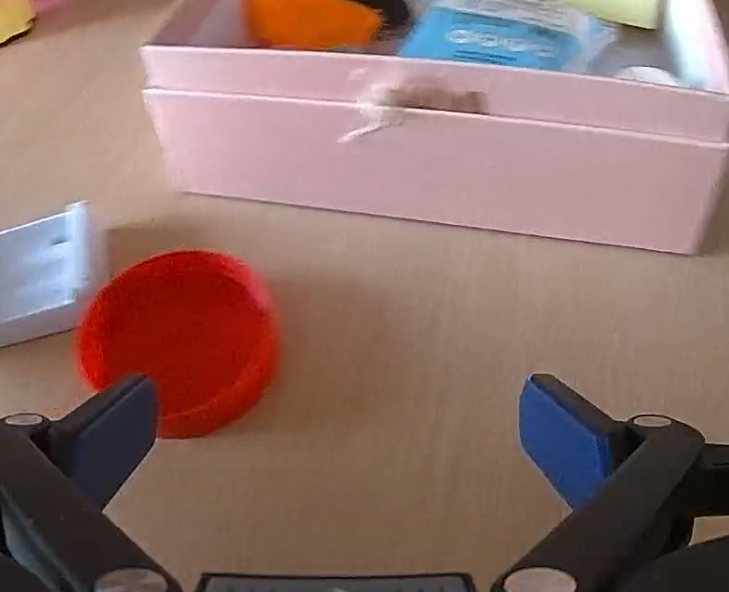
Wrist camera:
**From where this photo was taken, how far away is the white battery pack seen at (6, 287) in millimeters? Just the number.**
232

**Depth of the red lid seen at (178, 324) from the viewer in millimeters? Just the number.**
222

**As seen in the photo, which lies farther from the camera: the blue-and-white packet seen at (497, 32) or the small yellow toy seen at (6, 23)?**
small yellow toy

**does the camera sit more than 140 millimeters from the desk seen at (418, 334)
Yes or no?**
yes

